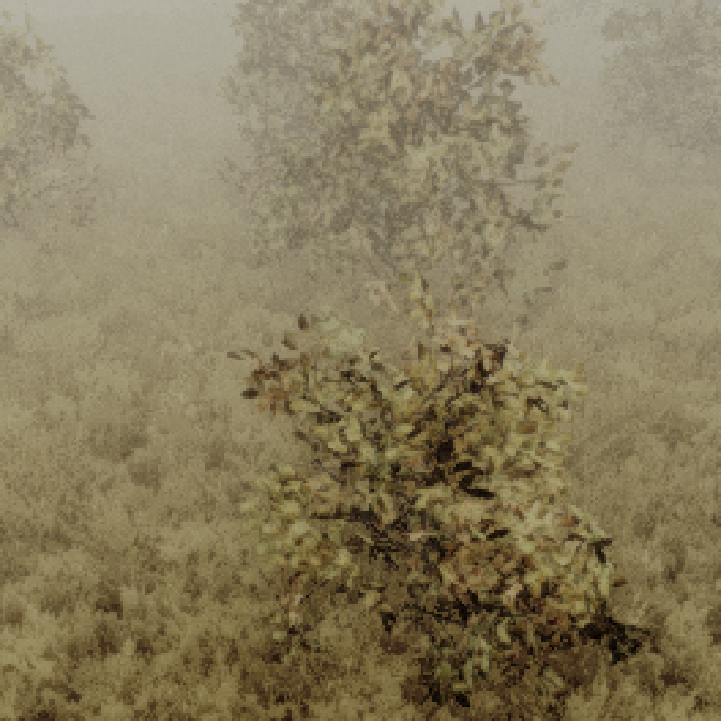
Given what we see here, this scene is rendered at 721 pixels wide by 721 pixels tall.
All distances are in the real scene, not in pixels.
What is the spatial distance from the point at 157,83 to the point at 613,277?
12835 mm

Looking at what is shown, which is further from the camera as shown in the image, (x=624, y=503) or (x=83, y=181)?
(x=83, y=181)

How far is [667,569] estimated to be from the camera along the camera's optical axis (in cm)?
615

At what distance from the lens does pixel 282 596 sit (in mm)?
4520

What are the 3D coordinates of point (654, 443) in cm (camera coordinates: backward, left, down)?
(-746, -241, 75)

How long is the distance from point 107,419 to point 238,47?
20.7 meters

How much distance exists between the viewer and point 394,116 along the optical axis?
8.96 m

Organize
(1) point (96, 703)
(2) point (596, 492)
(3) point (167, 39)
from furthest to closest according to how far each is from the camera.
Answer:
(3) point (167, 39), (2) point (596, 492), (1) point (96, 703)

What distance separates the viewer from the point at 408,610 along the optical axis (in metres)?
5.35

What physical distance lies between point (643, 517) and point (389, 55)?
472 centimetres

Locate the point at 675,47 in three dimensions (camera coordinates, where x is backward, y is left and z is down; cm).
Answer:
(-1573, -489, -465)

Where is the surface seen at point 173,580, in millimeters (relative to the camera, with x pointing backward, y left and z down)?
(-5380, 1206, 1415)

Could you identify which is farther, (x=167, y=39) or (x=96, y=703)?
(x=167, y=39)

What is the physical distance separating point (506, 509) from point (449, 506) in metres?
0.28

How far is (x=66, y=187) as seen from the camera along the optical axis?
38.9 ft

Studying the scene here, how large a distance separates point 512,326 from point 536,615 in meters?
5.49

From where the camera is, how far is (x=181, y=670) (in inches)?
179

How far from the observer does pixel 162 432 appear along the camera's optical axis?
722 centimetres

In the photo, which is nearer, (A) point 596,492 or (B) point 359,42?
(A) point 596,492

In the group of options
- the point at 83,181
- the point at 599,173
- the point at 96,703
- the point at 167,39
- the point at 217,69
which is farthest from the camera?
the point at 167,39

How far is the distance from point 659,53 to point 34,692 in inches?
587

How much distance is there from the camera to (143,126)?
55.4 feet

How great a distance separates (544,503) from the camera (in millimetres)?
4366
